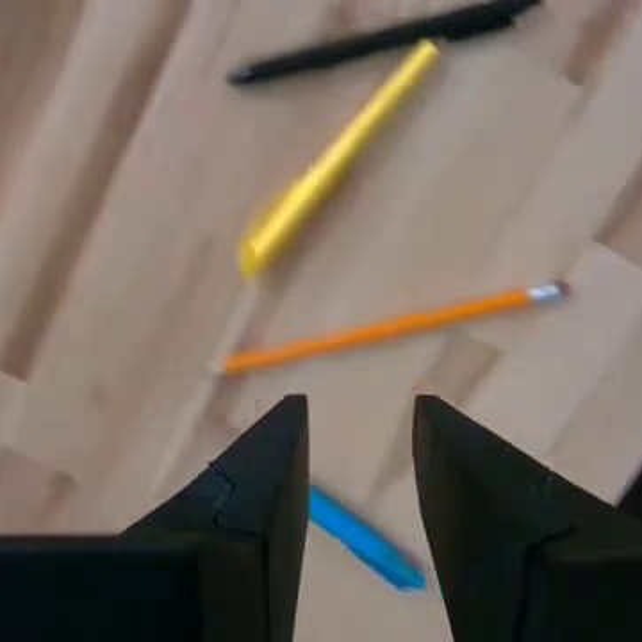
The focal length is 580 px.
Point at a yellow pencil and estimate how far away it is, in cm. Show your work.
Location: (270, 234)
Opposite edges: (241, 267), (438, 50)
Size in the image = √((438 - 241)² + (267 - 50)²) = 293 px
Actual size ≈ 13.6 cm
Distance = focal length × actual size / size in the image = 580 × 13.6 / 293 = 26.9 cm
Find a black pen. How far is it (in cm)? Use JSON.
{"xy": [421, 29], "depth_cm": 26.1}
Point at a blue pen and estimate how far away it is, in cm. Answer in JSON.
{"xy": [330, 516], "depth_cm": 31.3}
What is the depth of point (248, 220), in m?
0.285
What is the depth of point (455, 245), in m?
0.290
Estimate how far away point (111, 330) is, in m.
0.297
